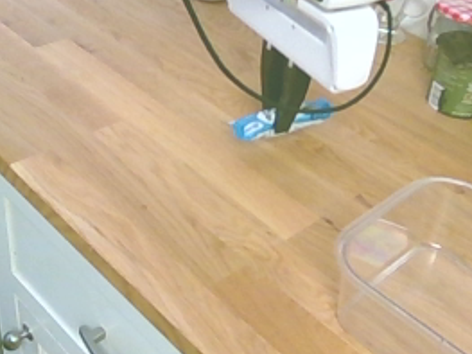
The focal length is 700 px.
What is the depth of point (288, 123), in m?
0.732
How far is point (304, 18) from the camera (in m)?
0.637
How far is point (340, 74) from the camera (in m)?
0.606
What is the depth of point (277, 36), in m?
0.678
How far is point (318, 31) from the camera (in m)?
0.623
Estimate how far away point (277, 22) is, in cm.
67.2
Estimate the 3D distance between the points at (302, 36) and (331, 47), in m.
0.047
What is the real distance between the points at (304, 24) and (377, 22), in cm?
6.9
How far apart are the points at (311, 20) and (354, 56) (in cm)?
5.5
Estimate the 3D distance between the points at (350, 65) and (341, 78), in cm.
1.3
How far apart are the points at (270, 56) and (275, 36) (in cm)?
3.4
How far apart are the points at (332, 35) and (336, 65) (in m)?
0.027
